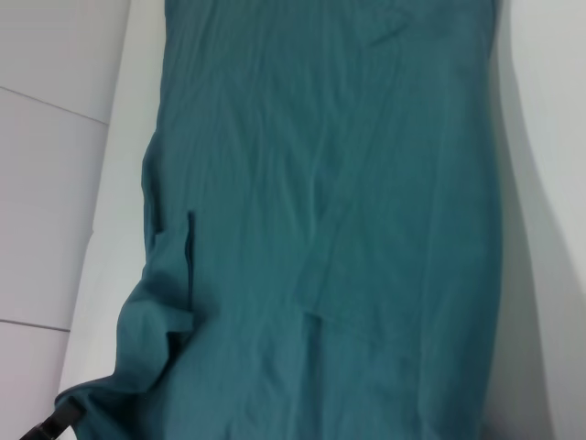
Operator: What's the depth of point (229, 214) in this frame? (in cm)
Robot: Roughly 46.9 cm.
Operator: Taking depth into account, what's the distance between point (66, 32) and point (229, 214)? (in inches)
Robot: Approximately 30.2 in.
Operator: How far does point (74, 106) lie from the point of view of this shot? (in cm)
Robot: That's 101.5 cm.
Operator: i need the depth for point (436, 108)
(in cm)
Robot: I'd say 28.3 cm.
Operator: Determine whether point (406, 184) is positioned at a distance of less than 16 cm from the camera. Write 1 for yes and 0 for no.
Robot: 0
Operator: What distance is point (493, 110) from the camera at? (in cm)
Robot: Roughly 25.9 cm from the viewpoint.
